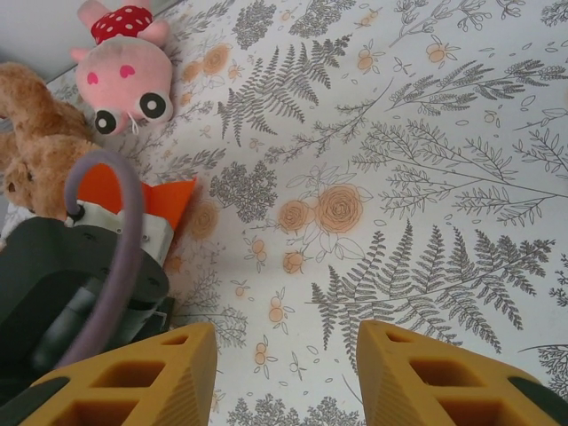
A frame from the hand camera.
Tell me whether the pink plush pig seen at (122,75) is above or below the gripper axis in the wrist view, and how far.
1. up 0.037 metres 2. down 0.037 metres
1
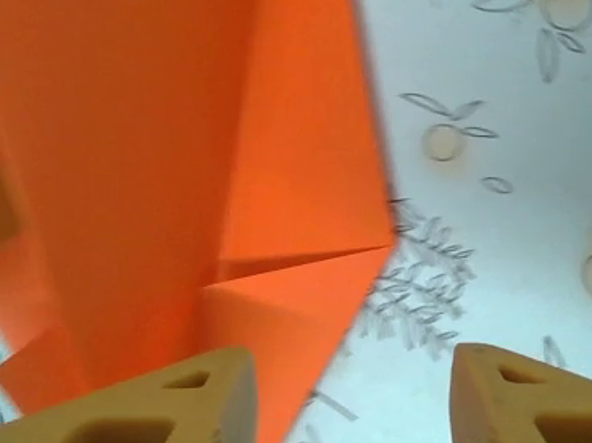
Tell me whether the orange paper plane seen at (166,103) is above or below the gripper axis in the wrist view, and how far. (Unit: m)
up 0.015 metres
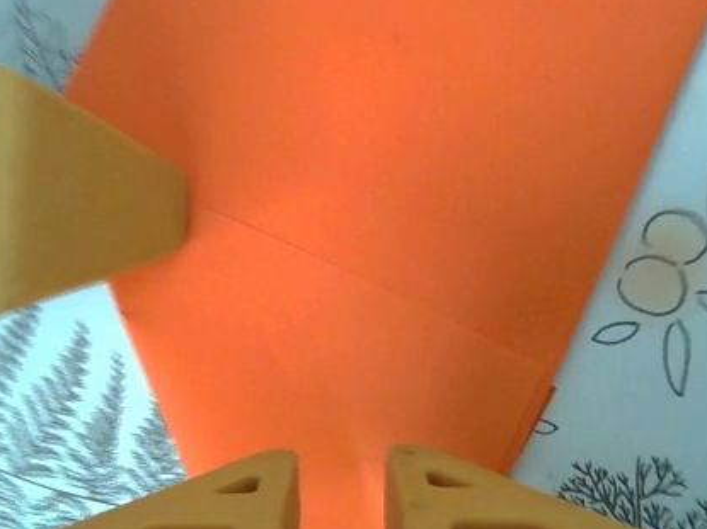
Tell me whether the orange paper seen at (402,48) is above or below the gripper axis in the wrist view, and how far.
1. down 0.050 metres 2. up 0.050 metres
2
